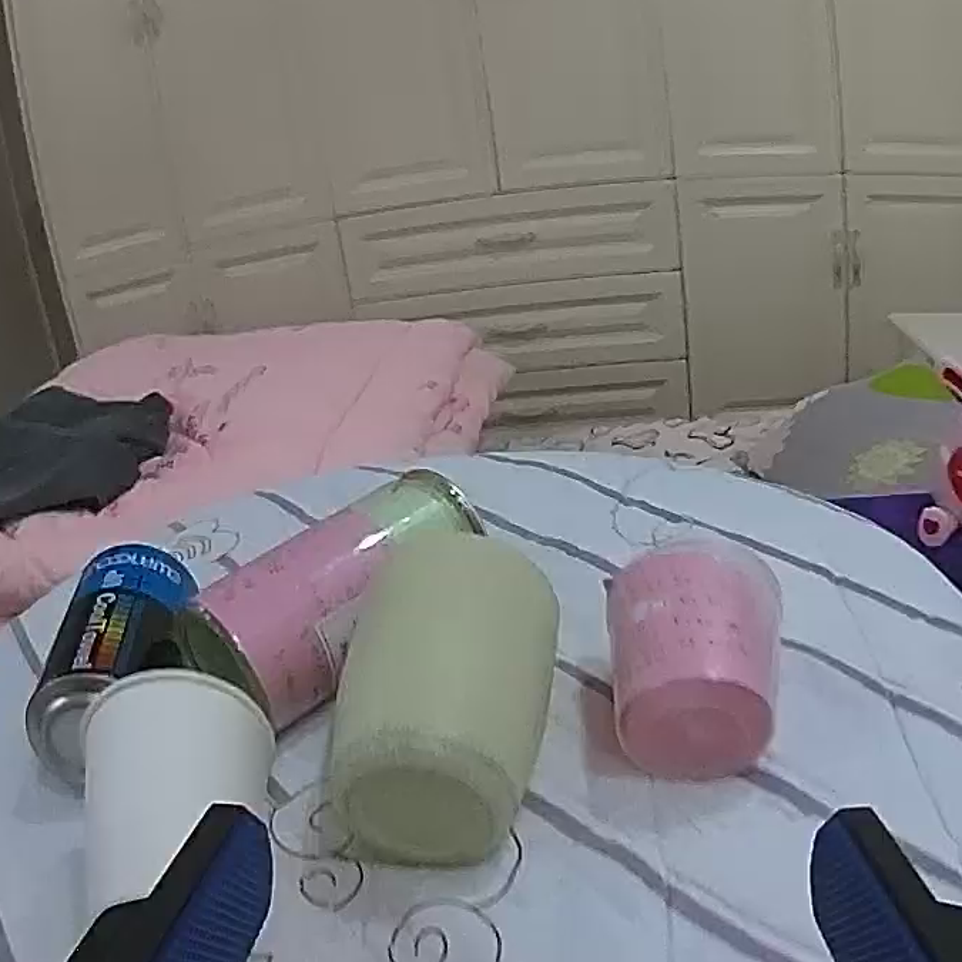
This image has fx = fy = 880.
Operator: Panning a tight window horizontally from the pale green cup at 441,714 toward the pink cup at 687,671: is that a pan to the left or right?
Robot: right
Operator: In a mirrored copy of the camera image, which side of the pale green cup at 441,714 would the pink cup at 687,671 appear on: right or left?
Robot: left
